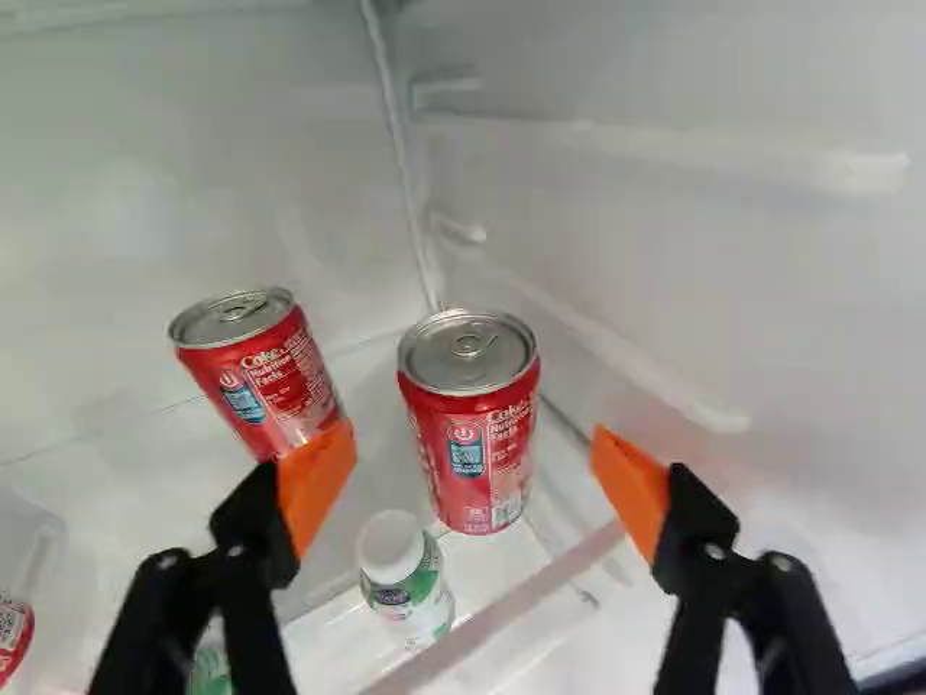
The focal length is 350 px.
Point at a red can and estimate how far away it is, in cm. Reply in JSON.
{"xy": [470, 420], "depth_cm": 12.0}
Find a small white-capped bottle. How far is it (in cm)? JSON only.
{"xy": [405, 582], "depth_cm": 20.8}
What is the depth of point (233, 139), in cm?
22.6
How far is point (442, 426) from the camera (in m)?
0.124
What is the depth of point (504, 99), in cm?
17.3
